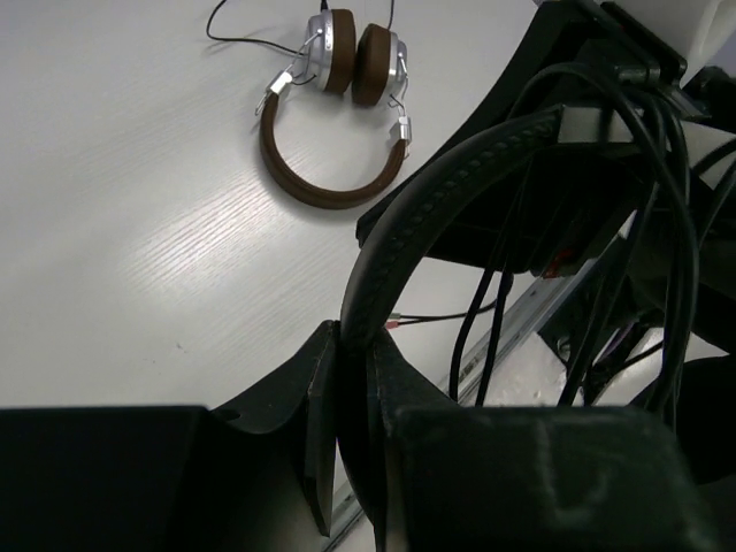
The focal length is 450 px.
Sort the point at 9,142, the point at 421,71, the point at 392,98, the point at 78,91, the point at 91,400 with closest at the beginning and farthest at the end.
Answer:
the point at 91,400
the point at 9,142
the point at 78,91
the point at 392,98
the point at 421,71

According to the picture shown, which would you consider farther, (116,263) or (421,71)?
(421,71)

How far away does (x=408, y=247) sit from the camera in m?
0.113

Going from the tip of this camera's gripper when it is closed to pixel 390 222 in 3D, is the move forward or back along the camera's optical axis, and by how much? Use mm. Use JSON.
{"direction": "back", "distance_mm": 35}

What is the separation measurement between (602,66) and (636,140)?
0.137ft

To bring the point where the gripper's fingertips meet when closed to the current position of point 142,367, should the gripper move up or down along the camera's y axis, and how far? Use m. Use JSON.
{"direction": "down", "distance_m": 0.056}

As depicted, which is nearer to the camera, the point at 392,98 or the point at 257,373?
the point at 257,373

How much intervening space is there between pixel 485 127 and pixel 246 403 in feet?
0.492

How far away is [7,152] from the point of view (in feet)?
1.259

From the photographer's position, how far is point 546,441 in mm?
32

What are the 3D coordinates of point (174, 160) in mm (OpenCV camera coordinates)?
(-189, -117, 429)

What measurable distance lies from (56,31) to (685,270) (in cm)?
54.1

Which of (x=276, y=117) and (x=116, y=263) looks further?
(x=276, y=117)

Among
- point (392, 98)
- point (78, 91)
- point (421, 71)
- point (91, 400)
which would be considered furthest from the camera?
point (421, 71)

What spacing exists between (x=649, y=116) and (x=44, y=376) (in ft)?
1.395

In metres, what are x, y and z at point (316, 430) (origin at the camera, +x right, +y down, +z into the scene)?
(-0.009, 0.025, 0.077)

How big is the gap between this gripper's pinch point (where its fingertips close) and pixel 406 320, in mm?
322

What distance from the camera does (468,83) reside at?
0.576 metres

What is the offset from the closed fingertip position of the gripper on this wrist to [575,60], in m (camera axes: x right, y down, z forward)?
(0.075, -0.092, 0.002)

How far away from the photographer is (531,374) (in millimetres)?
498

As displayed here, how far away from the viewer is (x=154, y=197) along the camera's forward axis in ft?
1.363

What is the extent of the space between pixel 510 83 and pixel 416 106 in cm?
38.5

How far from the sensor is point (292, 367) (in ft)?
0.330

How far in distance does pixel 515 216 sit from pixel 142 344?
0.333m

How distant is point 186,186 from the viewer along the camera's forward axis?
42.7cm

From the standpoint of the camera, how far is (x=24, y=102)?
39.8cm

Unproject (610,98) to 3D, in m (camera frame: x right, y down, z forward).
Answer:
(0.060, -0.046, 0.112)
